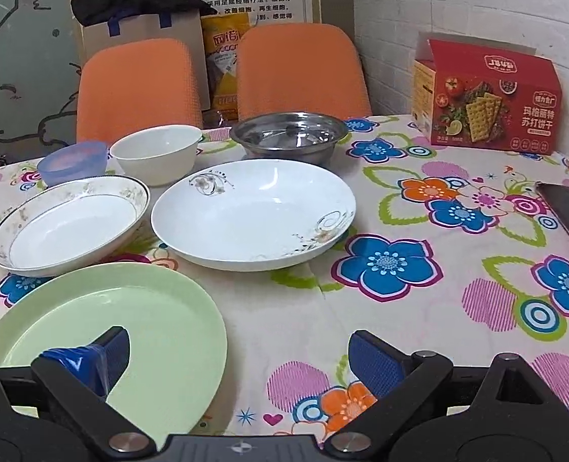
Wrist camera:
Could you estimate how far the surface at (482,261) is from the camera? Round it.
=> The range from the camera to the surface at (482,261) is 30 cm.
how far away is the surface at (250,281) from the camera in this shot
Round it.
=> The camera is separated from the surface at (250,281) by 29 cm.
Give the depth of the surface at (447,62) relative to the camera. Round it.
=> In camera coordinates, the surface at (447,62) has a depth of 46 cm.
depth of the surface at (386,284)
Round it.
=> The surface at (386,284) lies at roughly 28 cm from the camera.
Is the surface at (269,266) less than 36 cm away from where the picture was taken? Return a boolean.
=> true
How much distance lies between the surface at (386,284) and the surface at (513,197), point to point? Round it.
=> The straight-line distance between the surface at (386,284) and the surface at (513,197) is 24 cm.
